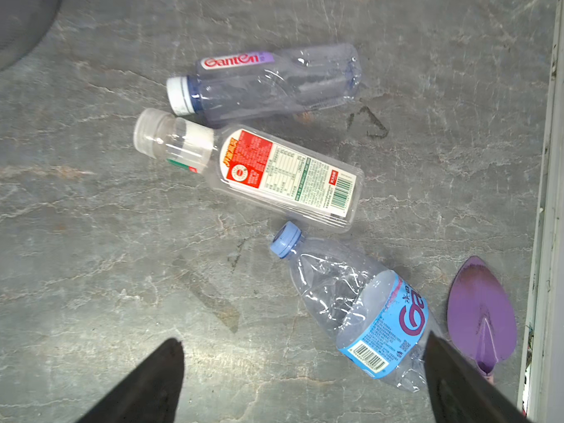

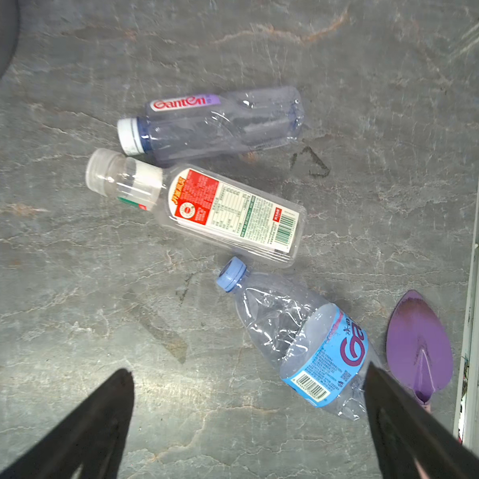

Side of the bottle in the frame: right.
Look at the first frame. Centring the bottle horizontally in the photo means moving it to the left.
